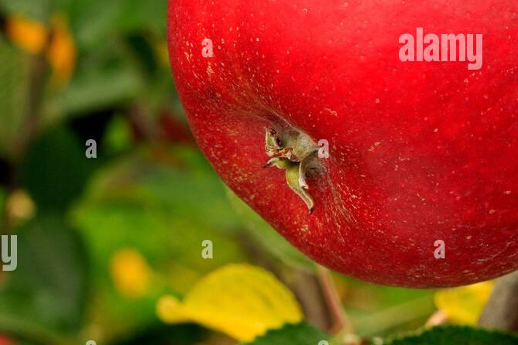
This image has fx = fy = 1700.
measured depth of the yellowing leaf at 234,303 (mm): 330
